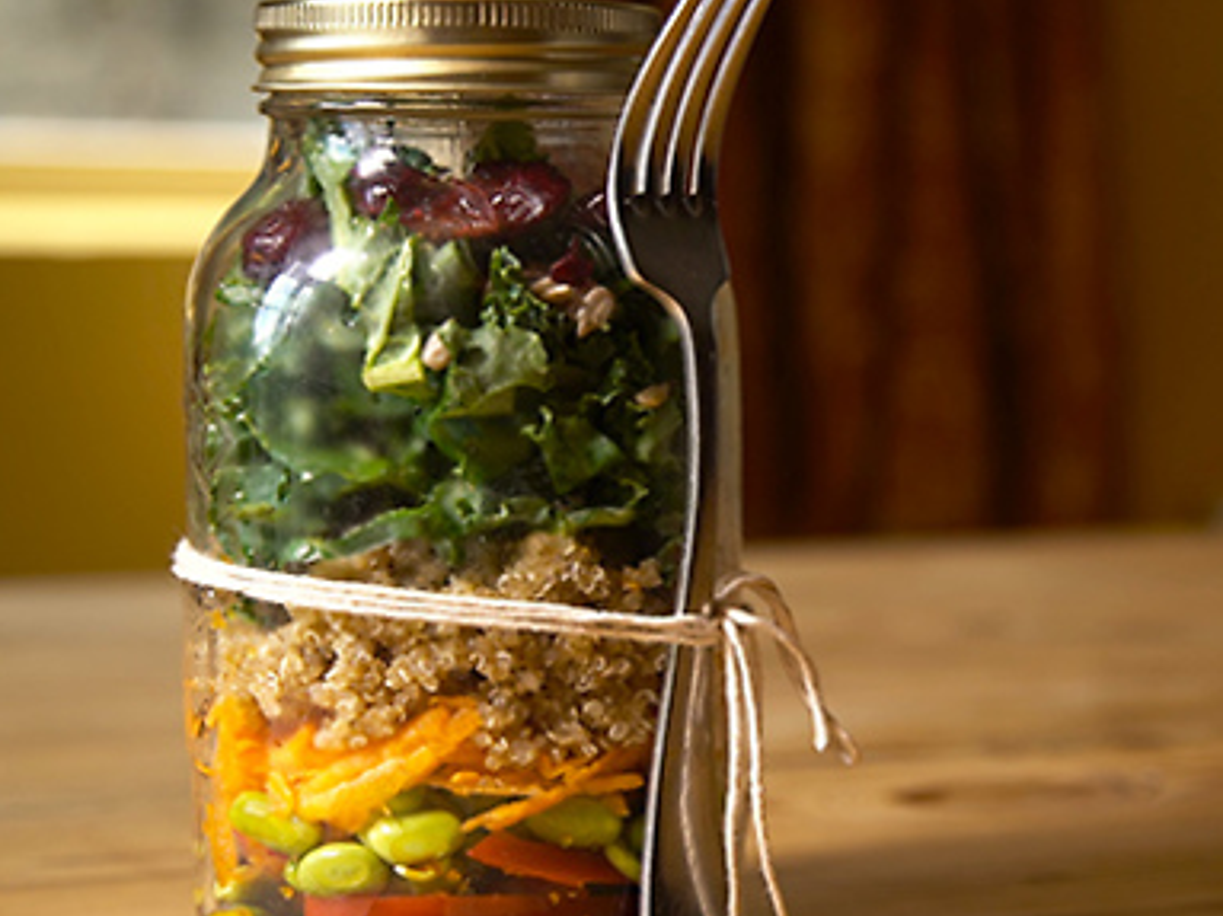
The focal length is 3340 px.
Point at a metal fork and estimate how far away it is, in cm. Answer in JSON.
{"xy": [713, 480], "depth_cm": 57.9}
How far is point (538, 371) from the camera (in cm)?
55.2
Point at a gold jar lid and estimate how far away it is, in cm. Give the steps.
Position in the image: (451, 46)
Edges: (257, 46), (649, 43)
Apparent span = √((649 - 257)² + (46 - 43)²) = 392 px
True span ≈ 6.7 cm
Depth = focal length × true span / apparent span = 3340 × 6.7 / 392 = 57.1 cm
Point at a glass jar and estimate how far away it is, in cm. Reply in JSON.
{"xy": [426, 470], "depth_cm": 55.7}
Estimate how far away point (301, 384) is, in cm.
56.0
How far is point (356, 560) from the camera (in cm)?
55.9
